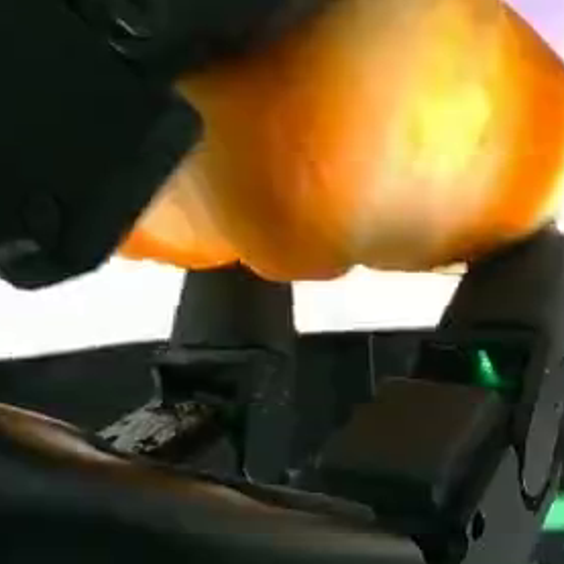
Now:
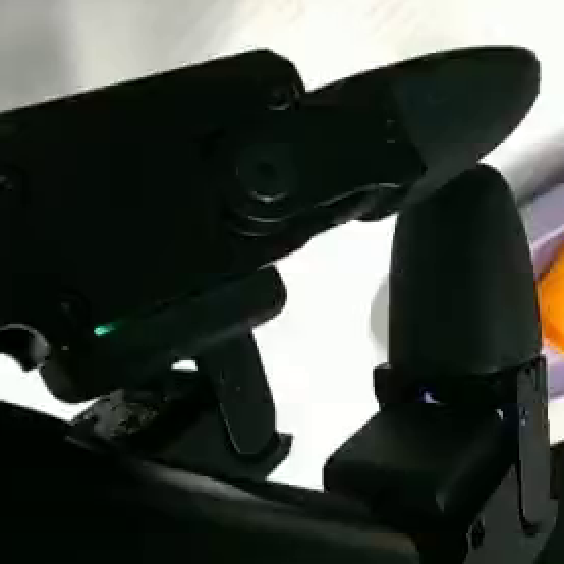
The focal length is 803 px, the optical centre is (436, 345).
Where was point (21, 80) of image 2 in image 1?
out of view
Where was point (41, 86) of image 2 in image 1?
out of view
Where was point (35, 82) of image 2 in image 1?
out of view
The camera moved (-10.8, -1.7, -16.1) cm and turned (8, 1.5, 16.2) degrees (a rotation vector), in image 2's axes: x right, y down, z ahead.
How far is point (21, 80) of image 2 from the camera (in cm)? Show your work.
Same point in image 1: out of view, so can't triangulate
Depth by eye ≈ 16.6 cm
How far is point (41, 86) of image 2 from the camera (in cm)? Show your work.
Same point in image 1: out of view, so can't triangulate
Depth by eye ≈ 17.0 cm
